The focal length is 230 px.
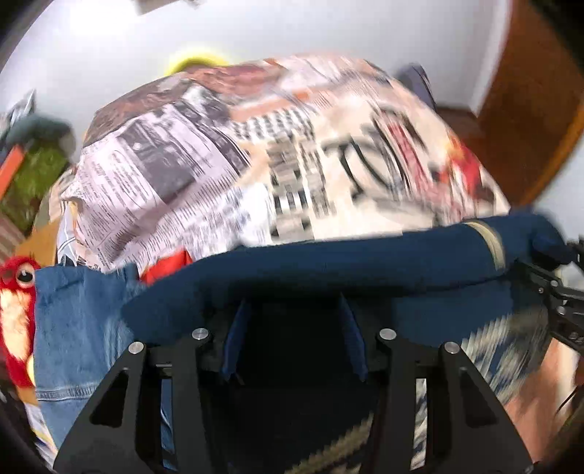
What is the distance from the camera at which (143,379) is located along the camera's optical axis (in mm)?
50

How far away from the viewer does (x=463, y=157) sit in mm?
311

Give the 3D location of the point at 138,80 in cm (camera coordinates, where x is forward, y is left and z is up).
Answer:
(71.3, 77.5, 77.9)

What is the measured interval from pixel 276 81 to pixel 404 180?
302mm

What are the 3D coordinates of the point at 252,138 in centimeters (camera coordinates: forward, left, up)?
(32.5, 6.4, 15.2)

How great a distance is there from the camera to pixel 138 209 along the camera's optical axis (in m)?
0.245

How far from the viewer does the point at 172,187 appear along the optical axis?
0.267 metres

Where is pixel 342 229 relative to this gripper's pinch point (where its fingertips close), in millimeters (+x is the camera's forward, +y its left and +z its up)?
(76, -47, 40)

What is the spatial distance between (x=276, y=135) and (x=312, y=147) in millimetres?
64

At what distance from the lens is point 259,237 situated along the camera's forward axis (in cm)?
23.3

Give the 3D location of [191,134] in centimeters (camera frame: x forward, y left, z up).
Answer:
(29.1, 15.3, 15.3)

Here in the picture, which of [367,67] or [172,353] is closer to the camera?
[172,353]

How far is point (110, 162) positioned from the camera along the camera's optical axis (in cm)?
23.5

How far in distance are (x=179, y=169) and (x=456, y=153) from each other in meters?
0.466

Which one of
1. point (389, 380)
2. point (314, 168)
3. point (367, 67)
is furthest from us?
point (367, 67)

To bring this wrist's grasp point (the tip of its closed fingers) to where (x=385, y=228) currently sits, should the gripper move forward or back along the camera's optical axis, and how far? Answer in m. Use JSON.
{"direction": "forward", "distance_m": 0.068}

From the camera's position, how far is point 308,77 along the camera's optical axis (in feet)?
1.187

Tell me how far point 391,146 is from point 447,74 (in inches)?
62.13

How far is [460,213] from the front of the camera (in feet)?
0.809

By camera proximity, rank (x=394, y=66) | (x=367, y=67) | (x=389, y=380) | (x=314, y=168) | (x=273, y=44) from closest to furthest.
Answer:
(x=389, y=380) → (x=314, y=168) → (x=367, y=67) → (x=273, y=44) → (x=394, y=66)

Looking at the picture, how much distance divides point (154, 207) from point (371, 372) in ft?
0.987

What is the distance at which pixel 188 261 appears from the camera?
0.208 metres

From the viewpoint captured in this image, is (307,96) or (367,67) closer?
(307,96)

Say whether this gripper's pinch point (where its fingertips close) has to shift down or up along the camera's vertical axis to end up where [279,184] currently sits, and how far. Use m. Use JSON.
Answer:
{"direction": "up", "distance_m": 0.101}

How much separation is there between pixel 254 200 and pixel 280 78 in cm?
27.3

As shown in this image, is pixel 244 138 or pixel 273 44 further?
pixel 273 44

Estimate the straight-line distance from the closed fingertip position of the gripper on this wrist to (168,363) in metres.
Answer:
0.082
